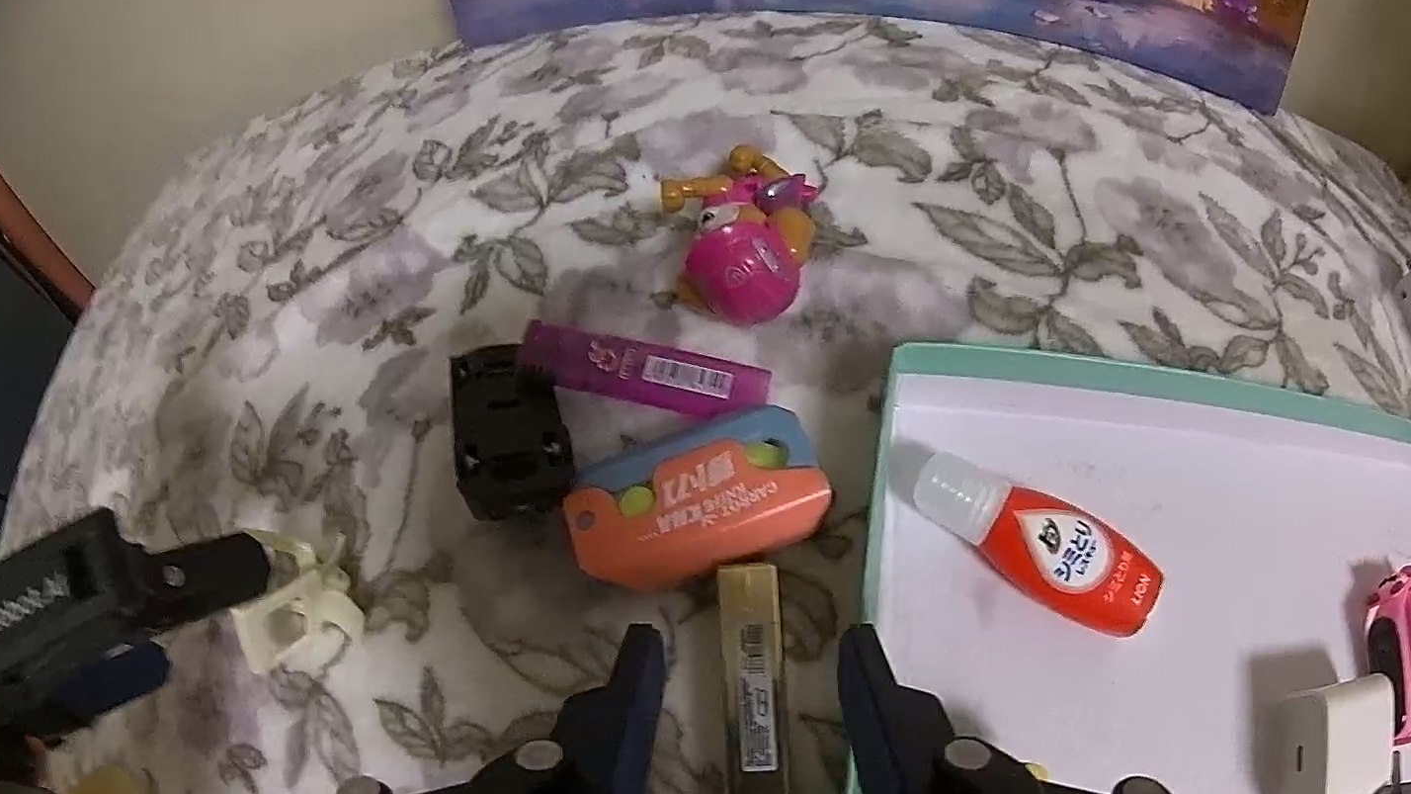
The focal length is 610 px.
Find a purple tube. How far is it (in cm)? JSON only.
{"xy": [628, 371], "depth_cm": 17.7}
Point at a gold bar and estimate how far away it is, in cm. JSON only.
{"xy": [749, 589], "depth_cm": 14.8}
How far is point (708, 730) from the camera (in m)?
0.154
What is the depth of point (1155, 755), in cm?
13.2
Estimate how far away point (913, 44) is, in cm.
26.2
